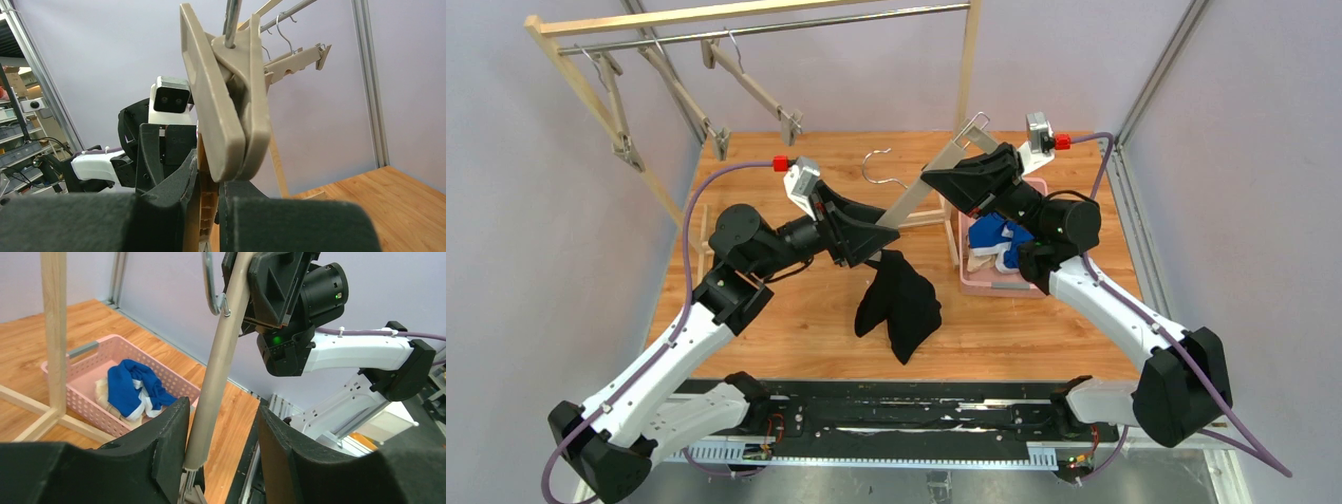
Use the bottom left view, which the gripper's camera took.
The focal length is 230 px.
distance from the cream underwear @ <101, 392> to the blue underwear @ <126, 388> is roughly 75 mm
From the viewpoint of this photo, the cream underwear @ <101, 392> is 496 mm away.
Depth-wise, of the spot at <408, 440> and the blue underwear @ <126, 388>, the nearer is the blue underwear @ <126, 388>.
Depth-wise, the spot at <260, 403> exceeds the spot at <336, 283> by 545 mm.
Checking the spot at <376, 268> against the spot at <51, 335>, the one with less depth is the spot at <51, 335>.
